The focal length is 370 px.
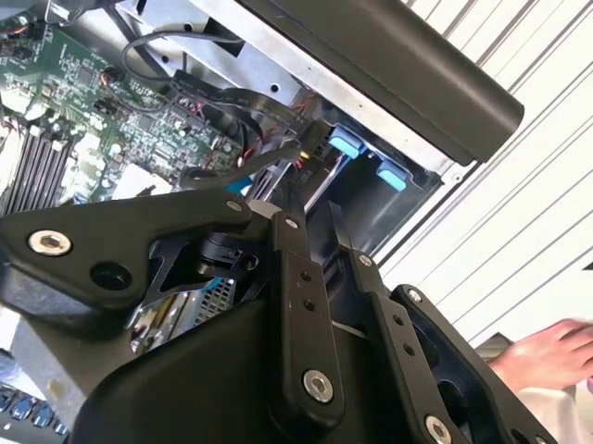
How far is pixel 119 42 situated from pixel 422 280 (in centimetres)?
38.1

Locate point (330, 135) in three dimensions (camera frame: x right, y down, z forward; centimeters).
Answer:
(1.8, -4.4, 19.0)

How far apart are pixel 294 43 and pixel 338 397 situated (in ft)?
0.462

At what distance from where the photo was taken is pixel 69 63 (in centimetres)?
30.6

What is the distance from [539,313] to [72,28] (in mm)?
685

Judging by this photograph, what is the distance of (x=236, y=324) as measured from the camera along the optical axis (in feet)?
0.259

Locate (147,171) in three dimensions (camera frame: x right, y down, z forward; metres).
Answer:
(-0.140, -0.047, 0.348)

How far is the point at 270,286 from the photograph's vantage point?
3.74 inches

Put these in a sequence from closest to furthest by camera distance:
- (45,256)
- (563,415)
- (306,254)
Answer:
(45,256)
(306,254)
(563,415)

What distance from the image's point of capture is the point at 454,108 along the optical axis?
0.542ft

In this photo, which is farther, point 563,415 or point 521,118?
point 563,415

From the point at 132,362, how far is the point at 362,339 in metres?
0.054

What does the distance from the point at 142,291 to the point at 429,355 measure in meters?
0.080

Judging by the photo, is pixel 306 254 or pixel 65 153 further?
pixel 65 153

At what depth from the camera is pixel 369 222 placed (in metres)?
0.248

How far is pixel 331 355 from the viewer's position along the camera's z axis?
7.3cm

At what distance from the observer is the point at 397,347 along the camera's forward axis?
8.3 cm

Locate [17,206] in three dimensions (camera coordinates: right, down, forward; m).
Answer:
(-0.286, -0.014, 0.374)

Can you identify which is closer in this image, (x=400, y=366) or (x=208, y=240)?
(x=400, y=366)

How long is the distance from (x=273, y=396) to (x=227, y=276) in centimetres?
5.0

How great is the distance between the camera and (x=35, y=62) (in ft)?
1.006

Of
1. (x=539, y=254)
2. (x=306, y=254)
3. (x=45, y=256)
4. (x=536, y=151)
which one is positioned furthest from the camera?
(x=539, y=254)

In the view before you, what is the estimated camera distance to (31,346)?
0.065 metres
